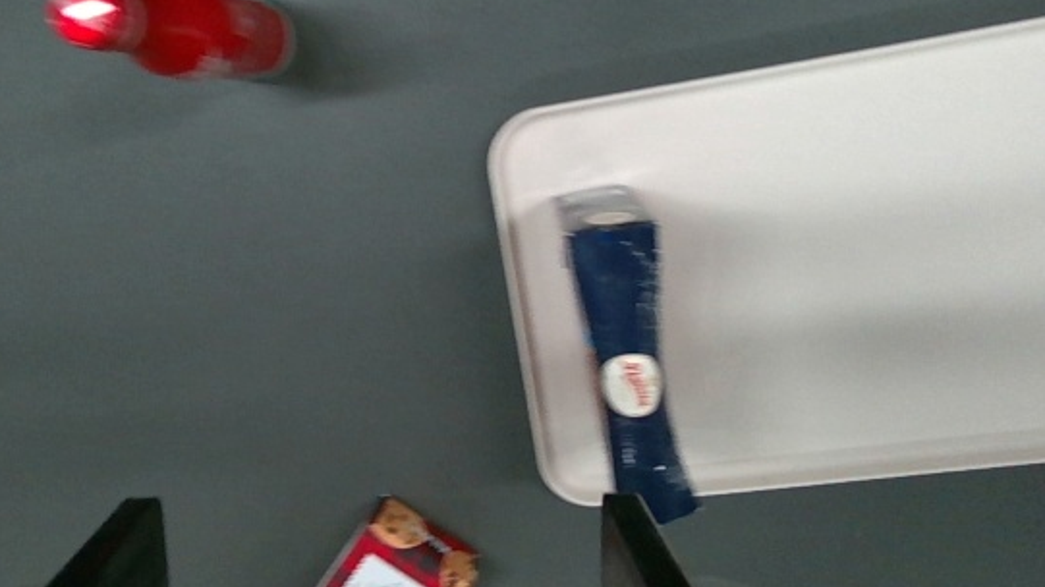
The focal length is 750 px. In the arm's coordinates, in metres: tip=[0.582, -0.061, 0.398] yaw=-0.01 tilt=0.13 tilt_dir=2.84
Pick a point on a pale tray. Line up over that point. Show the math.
Pale tray: at (852, 211)
Going straight down, the gripper lands at: (472, 274)
Offset right in the image: about 0.230 m
Offset up in the image: about 0.040 m
Image right, in the arm's axes = (cos(yaw), sin(yaw)) = (cos(-0.01), sin(-0.01)) = (1.000, -0.010)
Image up, in the arm's axes = (-sin(yaw), cos(yaw)) = (0.010, 1.000)
Move = offset right * image right + offset up * image up = 0.230 * (1.000, -0.010) + 0.040 * (0.010, 1.000) = (0.230, 0.038) m
New position = tip + move = (0.582, -0.061) + (0.230, 0.038) = (0.812, -0.023) m
Distance to move = sqrt(0.230^2 + 0.038^2) = 0.233 m
Lined up before the move (within 0.02 m)? 0.233 >= 0.02, so no
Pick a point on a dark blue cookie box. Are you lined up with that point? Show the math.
Dark blue cookie box: at (628, 365)
Going straight down, the gripper lands at: (472, 274)
Offset right in the image: about 0.083 m
Offset up in the image: about -0.028 m
Image right, in the arm's axes = (cos(yaw), sin(yaw)) = (cos(-0.01), sin(-0.01)) = (1.000, -0.010)
Image up, in the arm's axes = (-sin(yaw), cos(yaw)) = (0.010, 1.000)
Move = offset right * image right + offset up * image up = 0.083 * (1.000, -0.010) + (-0.028) * (0.010, 1.000) = (0.083, -0.029) m
New position = tip + move = (0.582, -0.061) + (0.083, -0.029) = (0.665, -0.090) m
Distance to move = sqrt(0.083^2 + (-0.029)^2) = 0.088 m
Lined up (within 0.02 m)? 0.088 >= 0.02, so no
